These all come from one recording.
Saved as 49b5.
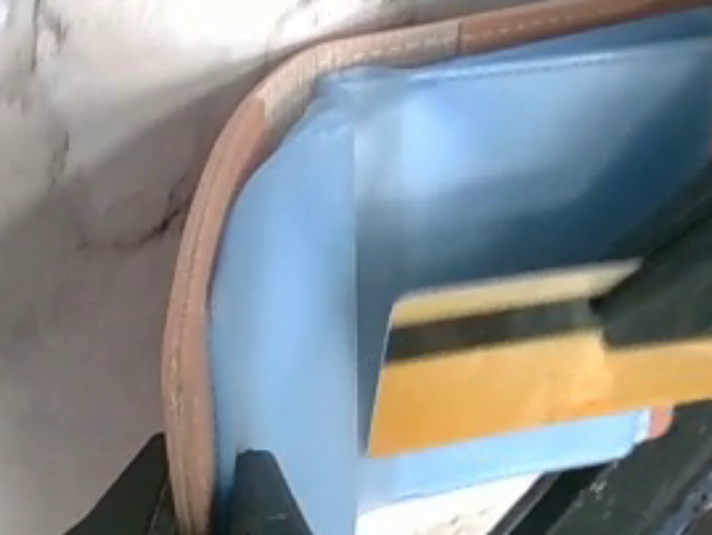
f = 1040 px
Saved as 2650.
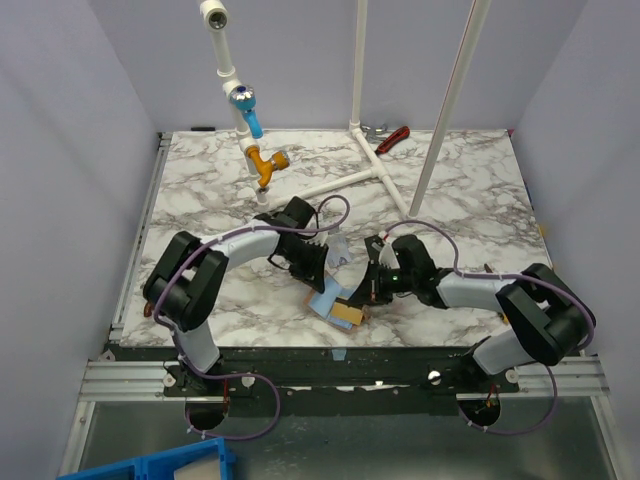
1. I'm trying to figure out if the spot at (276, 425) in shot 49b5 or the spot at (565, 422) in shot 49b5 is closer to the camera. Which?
spot at (276, 425) in shot 49b5
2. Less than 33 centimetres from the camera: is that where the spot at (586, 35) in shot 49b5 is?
Yes
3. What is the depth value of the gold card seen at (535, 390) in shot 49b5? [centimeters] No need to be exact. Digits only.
19
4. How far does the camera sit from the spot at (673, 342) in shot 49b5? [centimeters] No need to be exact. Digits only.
18
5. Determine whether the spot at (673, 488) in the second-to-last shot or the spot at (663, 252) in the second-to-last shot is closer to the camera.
spot at (663, 252) in the second-to-last shot
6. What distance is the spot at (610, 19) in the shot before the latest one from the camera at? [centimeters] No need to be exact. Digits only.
18
